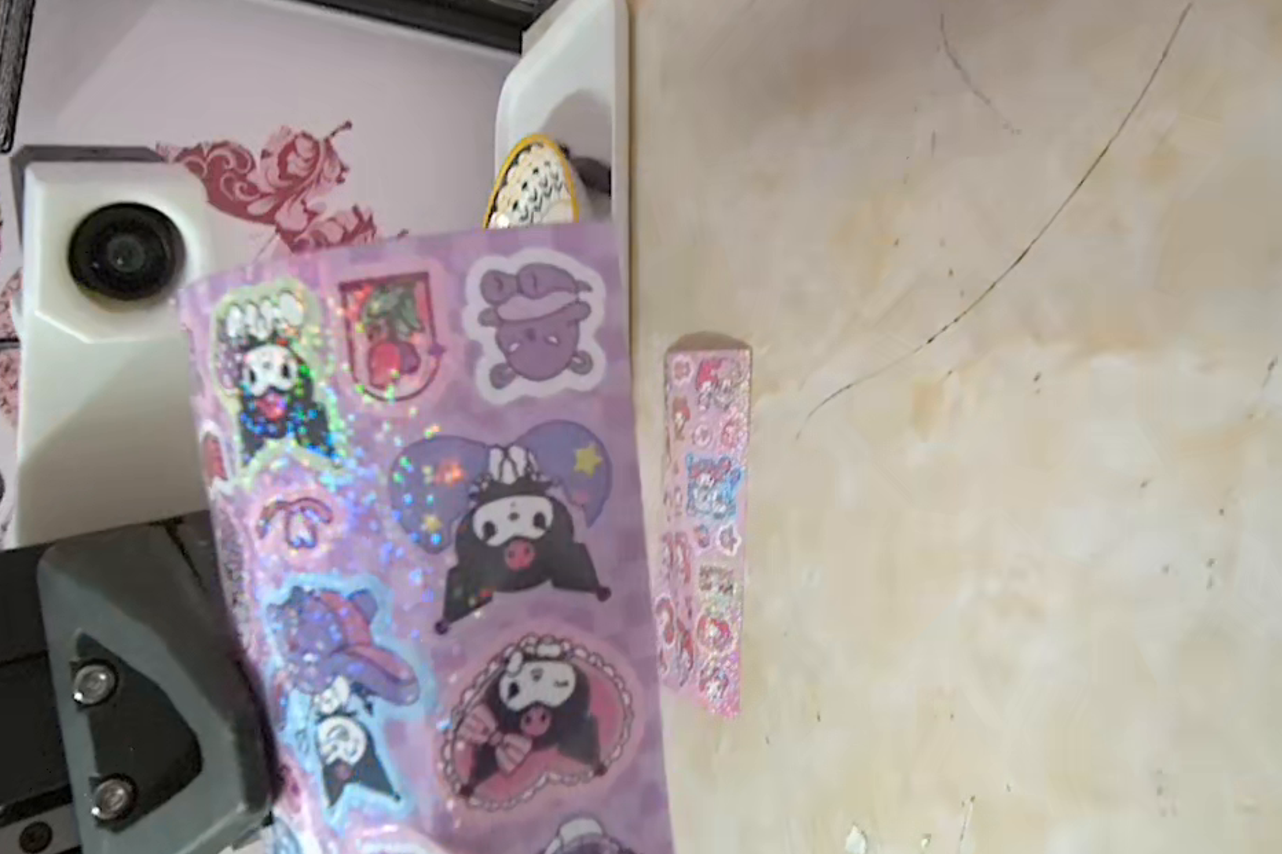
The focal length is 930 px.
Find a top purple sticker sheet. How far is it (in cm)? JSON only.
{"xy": [414, 376], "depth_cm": 12.1}
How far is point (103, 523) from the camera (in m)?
0.209
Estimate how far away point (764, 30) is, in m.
0.454
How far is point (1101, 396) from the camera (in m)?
0.285
